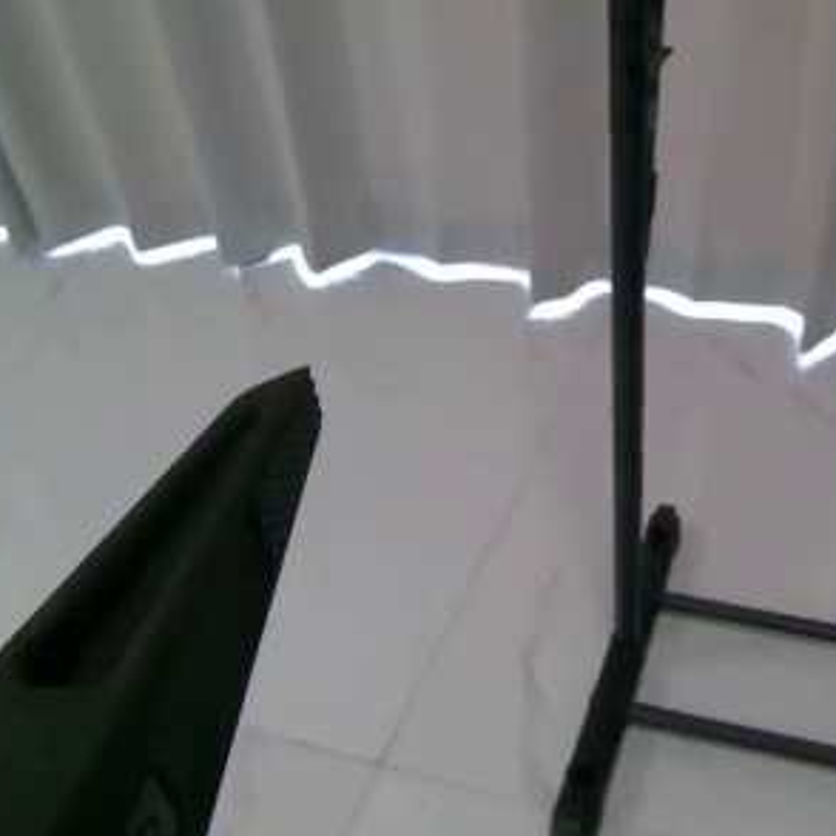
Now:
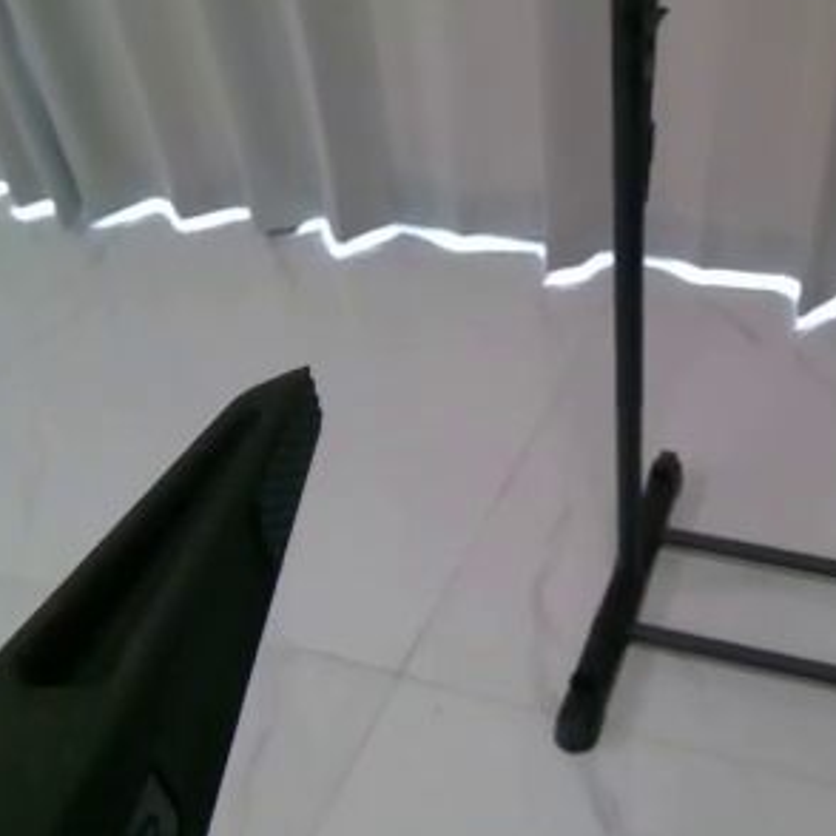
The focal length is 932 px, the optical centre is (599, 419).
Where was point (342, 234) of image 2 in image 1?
[317, 263]
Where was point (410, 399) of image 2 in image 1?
[390, 446]
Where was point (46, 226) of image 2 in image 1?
[3, 253]
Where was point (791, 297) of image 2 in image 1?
[793, 330]
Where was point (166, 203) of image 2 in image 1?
[125, 232]
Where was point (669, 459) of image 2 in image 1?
[667, 514]
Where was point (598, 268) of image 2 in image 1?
[588, 298]
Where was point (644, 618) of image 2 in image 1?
[642, 696]
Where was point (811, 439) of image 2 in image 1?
[817, 486]
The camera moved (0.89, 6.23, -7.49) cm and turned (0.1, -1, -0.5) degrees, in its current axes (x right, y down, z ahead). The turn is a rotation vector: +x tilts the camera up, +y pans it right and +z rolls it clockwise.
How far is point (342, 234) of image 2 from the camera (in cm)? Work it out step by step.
In image 1: (317, 263)
Lens distortion: small
With the camera's turn undone = (317, 263) rotated by (-0.1, 1, 0.5) degrees = (336, 263)
Disparity in y = 263 − 234 = 29 px
Pixels from centre = 263 − 419 = -156 px
Depth = (focal length × move down − pixels from centre × move ahead) ÷ disparity = (932 × 6.23 − (-156) × (-7.49)) ÷ 29 = (5806.36 − 1168.44) ÷ 29 = 4637.92 ÷ 29 = 159.9 cm
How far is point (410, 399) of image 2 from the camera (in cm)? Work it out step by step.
In image 1: (390, 446)
Lens distortion: small
With the camera's turn undone = (390, 446) rotated by (-0.1, 1, 0.5) degrees = (407, 446)
Disparity in y = 446 − 399 = 47 px
Pixels from centre = 446 − 419 = 27 px
Depth = (focal length × move down − pixels from centre × move ahead) ÷ disparity = (932 × 6.23 − 27 × (-7.49)) ÷ 47 = (5806.36 − (-202.23)) ÷ 47 = 6008.59 ÷ 47 = 127.8 cm
